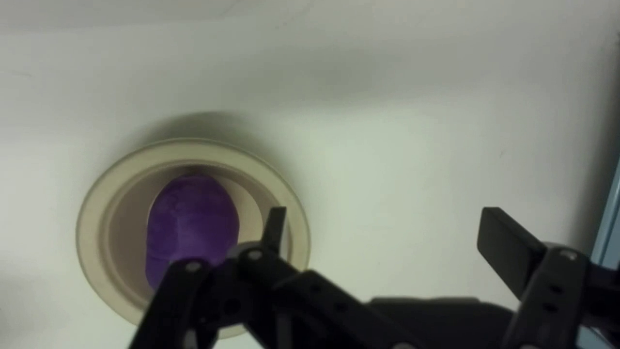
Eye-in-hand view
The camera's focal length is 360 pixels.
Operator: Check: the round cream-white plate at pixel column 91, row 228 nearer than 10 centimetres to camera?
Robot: no
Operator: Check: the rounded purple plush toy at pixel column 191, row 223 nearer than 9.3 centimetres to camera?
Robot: no
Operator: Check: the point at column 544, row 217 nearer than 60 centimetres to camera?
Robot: yes
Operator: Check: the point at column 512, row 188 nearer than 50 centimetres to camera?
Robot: yes
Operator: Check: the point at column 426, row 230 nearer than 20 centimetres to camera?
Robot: no
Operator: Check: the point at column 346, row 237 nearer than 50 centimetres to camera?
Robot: yes
